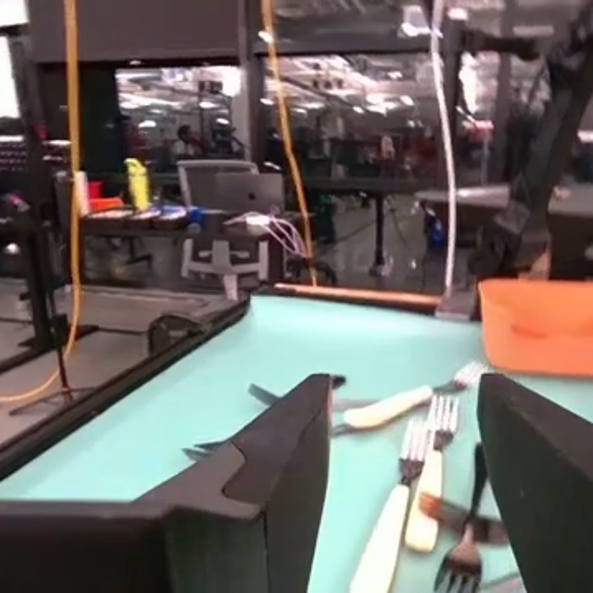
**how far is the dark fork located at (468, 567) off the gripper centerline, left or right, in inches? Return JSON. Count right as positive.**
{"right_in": 2.3}

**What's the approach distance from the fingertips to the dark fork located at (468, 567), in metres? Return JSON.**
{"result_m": 0.151}

